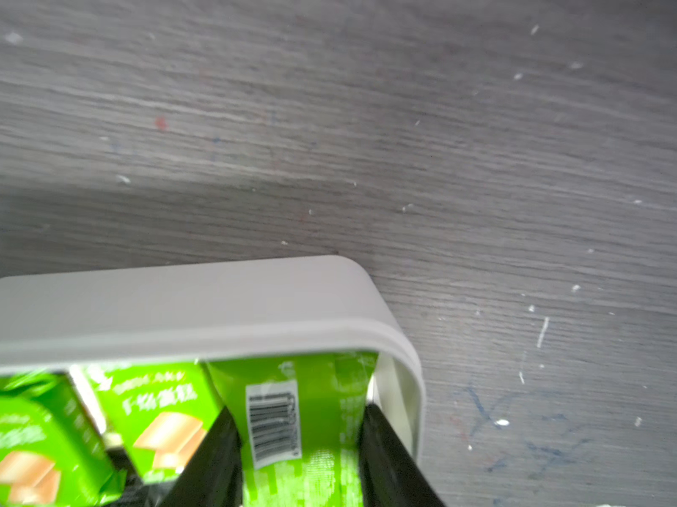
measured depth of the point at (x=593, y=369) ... 6.5 in
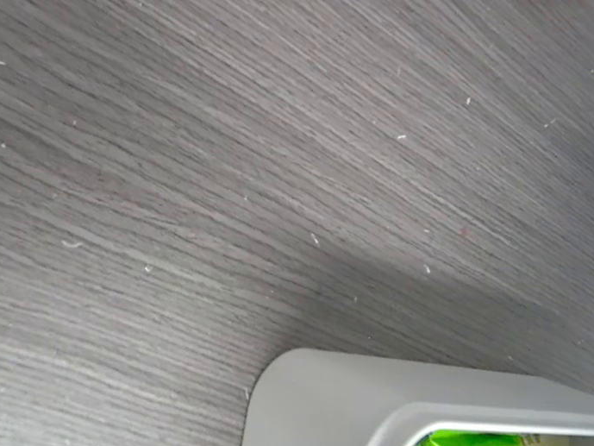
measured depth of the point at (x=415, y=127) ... 10.1 in
